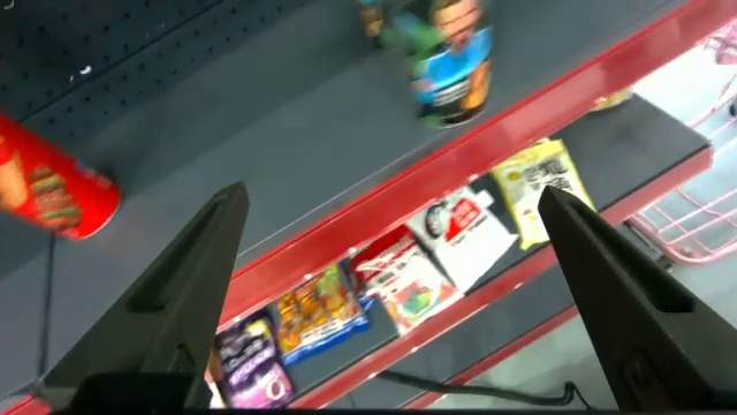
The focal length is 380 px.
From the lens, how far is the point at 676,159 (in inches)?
26.26

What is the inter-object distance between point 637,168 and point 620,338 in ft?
2.42

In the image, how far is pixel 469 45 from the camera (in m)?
0.24

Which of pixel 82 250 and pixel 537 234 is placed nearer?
pixel 82 250

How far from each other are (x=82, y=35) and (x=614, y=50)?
50.9cm

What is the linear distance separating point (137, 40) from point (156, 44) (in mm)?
18

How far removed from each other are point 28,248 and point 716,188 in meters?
1.54

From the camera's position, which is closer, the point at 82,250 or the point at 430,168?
the point at 430,168

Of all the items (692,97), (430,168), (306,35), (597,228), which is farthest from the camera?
(692,97)

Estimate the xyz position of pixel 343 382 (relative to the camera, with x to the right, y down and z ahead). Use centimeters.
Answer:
(-4.0, 29.2, 65.6)

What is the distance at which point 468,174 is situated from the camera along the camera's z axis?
309mm

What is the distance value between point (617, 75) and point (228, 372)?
726 mm

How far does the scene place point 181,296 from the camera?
8.0cm

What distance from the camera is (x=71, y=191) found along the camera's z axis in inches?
13.24

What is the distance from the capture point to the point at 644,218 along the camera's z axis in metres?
1.09

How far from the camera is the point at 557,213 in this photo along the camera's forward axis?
113 mm

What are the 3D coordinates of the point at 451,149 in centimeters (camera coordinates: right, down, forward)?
(6.6, -5.0, 29.2)

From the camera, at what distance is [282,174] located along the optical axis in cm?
33.2

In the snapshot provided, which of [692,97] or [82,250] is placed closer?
[82,250]

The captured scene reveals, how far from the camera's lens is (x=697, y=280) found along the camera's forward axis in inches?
39.45

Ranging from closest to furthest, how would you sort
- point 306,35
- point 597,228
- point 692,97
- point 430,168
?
point 597,228
point 430,168
point 306,35
point 692,97

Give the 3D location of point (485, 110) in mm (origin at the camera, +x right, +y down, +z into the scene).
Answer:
(93, -81, 293)

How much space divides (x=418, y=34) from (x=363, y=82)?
12.8 cm
